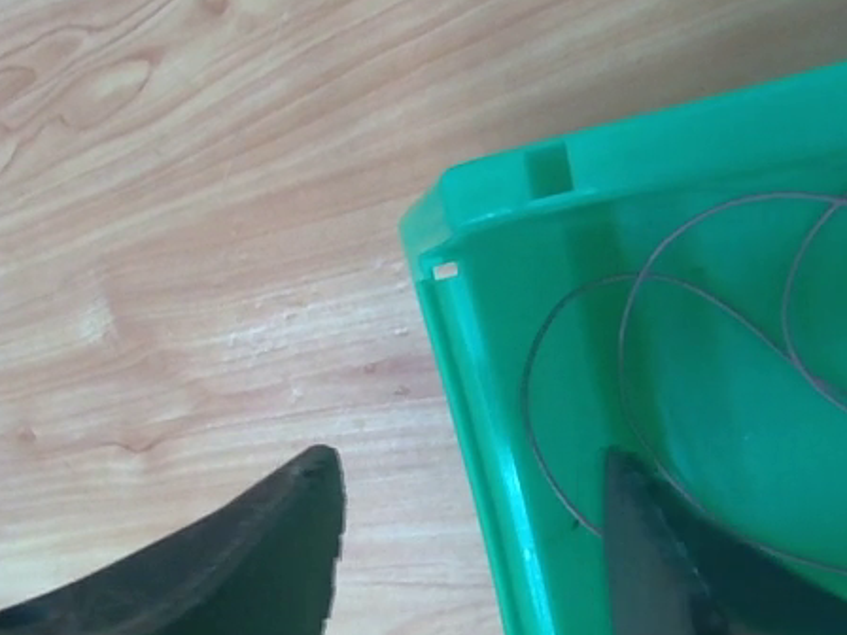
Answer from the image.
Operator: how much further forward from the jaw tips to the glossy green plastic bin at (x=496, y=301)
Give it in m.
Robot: 0.037 m or so.
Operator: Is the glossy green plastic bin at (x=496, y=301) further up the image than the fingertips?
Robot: Yes.
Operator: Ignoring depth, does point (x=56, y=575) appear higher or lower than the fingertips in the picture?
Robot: Point (x=56, y=575) is lower in the picture.
